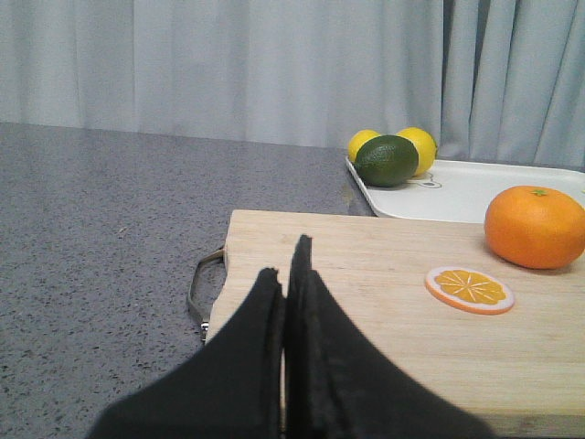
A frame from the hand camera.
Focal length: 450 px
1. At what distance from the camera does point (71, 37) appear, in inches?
27.6 inches.
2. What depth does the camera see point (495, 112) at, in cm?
78.4 centimetres.
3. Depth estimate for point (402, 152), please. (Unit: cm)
55.0 centimetres.
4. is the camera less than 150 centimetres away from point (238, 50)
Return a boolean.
True
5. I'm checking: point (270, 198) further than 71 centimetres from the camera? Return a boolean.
False
